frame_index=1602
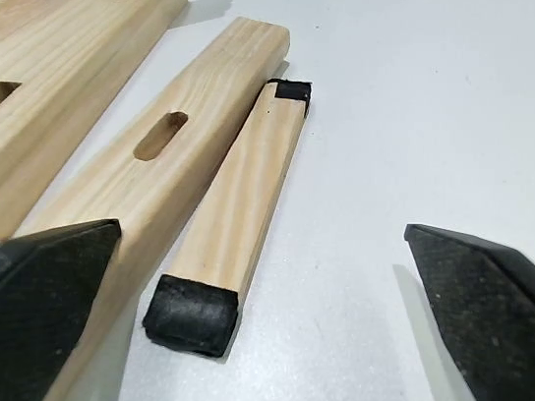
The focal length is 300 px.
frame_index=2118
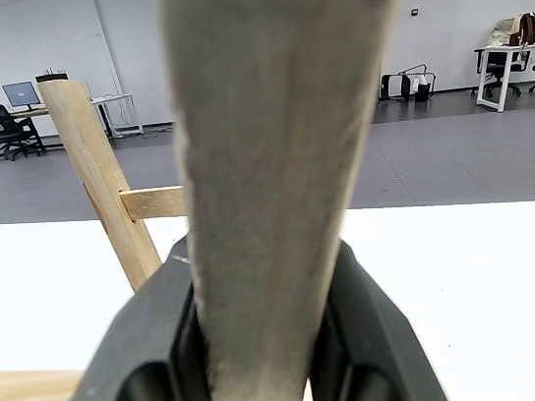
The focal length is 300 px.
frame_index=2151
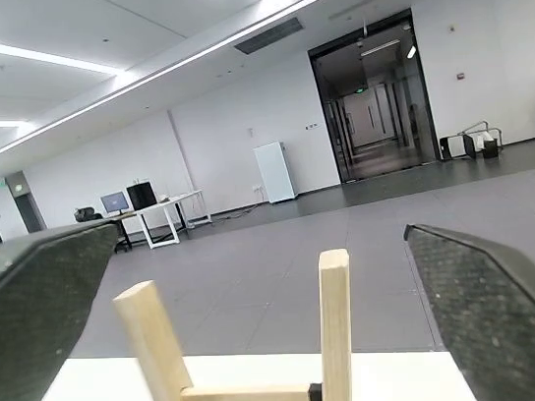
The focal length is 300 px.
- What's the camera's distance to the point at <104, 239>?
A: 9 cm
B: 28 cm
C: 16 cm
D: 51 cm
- A
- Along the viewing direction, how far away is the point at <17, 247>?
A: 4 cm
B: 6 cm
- B
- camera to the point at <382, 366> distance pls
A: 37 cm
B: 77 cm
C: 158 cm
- A
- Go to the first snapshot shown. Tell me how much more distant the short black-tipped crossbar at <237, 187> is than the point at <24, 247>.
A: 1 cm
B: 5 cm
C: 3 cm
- B
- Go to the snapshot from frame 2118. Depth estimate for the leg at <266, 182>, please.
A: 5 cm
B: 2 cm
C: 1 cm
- A
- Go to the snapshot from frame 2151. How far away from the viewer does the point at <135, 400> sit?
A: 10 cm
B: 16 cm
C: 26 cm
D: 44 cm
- D
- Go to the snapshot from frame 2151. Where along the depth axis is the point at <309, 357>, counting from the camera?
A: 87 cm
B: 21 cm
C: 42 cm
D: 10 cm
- C
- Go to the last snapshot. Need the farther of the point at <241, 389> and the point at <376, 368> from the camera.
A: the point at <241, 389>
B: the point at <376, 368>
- B
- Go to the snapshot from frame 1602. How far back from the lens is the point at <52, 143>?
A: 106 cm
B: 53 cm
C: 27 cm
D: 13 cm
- D
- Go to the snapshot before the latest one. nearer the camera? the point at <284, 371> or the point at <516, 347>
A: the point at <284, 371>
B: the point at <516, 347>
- A
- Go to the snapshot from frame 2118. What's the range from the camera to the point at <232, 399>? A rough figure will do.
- 7 cm
